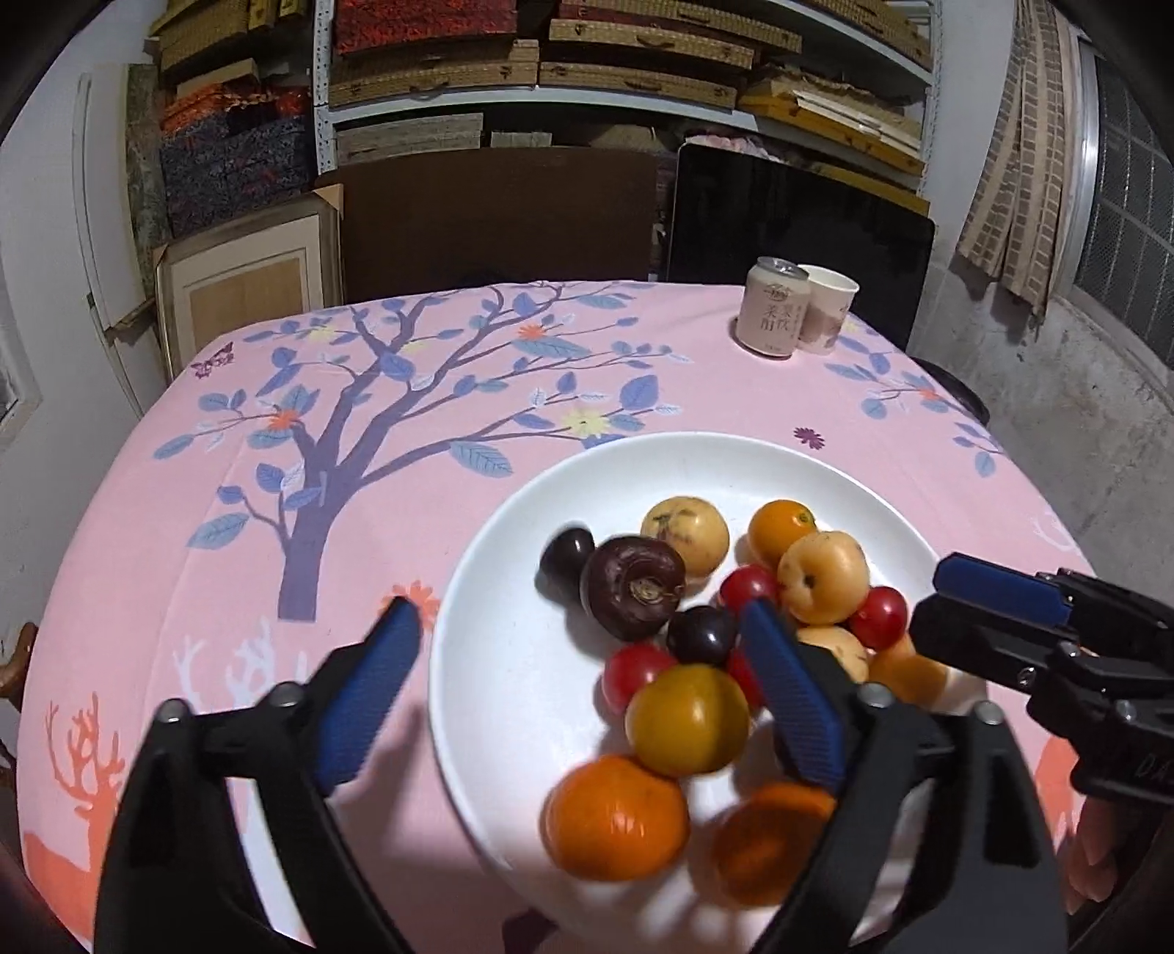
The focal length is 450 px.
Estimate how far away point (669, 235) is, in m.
1.072
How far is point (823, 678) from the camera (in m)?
0.076
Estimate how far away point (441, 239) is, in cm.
100.3
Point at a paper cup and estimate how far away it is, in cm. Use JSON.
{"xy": [833, 293], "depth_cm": 37.0}
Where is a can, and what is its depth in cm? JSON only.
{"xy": [776, 296], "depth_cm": 36.4}
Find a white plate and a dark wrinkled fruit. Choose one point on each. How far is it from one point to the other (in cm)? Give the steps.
White plate: at (515, 710), depth ≈ 15.8 cm
Dark wrinkled fruit: at (633, 577), depth ≈ 16.9 cm
Offset in the image plane ≈ 6.9 cm
Depth offset = 16.9 - 15.8 = 1.1 cm
Distance = √(offset in the image plane² + depth offset²) = √(6.9² + 1.1²) = 7.0 cm
